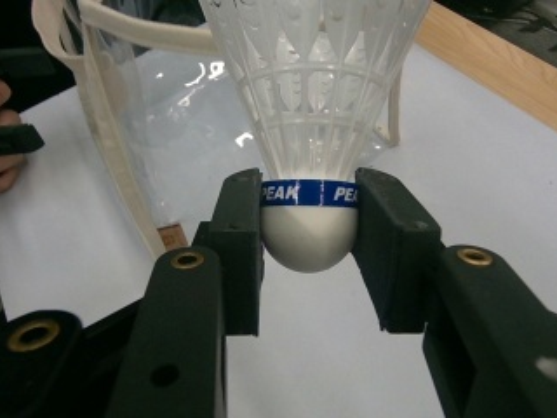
* **foreground pick, the point at (117, 103) vs the point at (274, 352):** point at (117, 103)
* **the point at (416, 310) camera distance (mm):** 80
* **viewer distance to the point at (265, 391) (mm):** 267
* **the point at (328, 391) observed depth (mm):** 262
